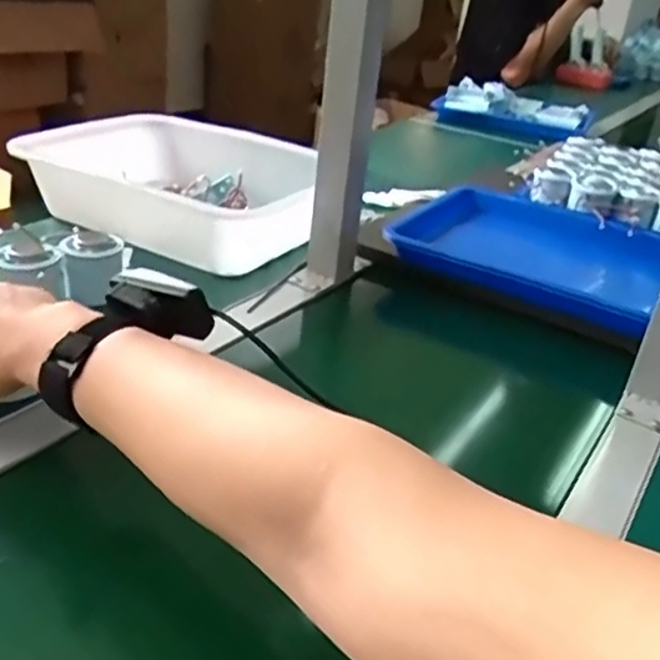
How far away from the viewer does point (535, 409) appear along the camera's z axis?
752 mm

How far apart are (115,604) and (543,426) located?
18.99 inches

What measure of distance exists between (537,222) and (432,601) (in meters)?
0.741

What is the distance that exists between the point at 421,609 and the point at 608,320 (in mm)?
510

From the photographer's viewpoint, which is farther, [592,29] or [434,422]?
[592,29]

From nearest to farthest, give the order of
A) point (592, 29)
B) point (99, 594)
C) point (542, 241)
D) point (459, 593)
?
point (459, 593) → point (99, 594) → point (542, 241) → point (592, 29)

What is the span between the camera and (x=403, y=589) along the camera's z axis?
25.3cm

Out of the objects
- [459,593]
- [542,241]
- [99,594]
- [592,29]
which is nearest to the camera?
[459,593]

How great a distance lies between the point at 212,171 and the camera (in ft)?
3.168

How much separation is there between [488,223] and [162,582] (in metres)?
0.653

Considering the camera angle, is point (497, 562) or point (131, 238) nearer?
point (497, 562)

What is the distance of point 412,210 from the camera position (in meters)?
0.949

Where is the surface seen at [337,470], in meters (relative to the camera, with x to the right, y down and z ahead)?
(0.003, 0.055, 0.280)

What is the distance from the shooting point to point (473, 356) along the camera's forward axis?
0.766 m

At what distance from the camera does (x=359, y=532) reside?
267 millimetres

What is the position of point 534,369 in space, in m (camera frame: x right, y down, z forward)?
(0.211, 0.041, 0.737)

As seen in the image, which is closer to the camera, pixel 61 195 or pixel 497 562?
pixel 497 562

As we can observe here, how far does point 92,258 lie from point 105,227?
0.510ft

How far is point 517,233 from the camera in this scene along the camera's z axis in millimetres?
914

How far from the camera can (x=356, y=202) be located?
0.716m

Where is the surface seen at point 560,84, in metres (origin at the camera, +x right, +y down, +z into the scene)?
(0.693, -0.738, 2.138)

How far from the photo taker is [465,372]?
777 millimetres

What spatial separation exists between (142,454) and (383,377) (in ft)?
1.589
